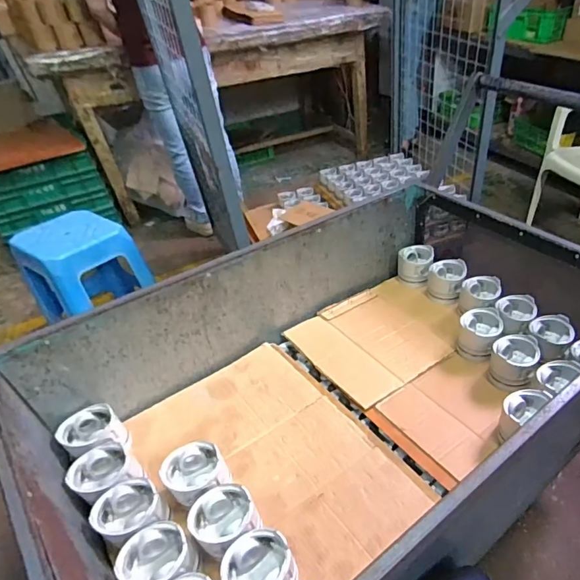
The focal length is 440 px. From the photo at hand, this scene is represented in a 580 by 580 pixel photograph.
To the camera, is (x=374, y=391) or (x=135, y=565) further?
(x=374, y=391)

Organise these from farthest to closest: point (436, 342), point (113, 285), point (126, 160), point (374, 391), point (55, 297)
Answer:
point (126, 160) > point (113, 285) > point (55, 297) > point (436, 342) > point (374, 391)

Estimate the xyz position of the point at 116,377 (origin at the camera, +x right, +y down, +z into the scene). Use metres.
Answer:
(-0.357, 0.198, 1.021)

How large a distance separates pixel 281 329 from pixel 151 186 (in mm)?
1742

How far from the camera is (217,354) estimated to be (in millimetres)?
1149

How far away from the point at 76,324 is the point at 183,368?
0.254m

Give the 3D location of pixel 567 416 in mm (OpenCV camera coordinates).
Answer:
(699, 316, 980)

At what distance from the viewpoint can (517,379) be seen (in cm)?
91.5

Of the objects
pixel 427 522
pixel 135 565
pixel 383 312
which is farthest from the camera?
pixel 383 312

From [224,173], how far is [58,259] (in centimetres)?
58.2

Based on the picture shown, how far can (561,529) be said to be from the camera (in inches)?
39.38

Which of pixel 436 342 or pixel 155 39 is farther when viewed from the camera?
pixel 155 39

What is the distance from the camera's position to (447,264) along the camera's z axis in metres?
1.240

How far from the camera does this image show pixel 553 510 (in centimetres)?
105.6

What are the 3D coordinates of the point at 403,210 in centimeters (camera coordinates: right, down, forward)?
(33.3, -22.0, 128.4)

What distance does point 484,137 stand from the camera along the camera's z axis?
5.653ft

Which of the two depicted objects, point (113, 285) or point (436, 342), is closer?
point (436, 342)

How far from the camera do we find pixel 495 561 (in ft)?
3.156

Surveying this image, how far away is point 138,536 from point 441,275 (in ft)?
3.134

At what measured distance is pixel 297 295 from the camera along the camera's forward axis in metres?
1.214

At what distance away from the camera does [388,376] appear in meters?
1.020

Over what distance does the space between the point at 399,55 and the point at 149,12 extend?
1.068m

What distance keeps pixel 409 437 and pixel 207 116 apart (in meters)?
1.033
